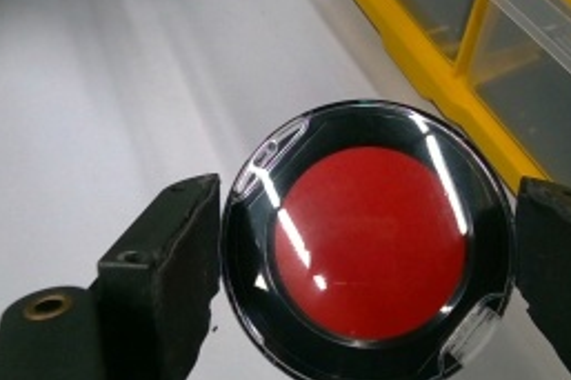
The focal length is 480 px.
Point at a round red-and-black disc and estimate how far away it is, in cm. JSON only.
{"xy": [367, 245], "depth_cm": 8.5}
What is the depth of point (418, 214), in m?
0.086
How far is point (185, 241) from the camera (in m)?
0.072
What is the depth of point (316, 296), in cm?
8.3
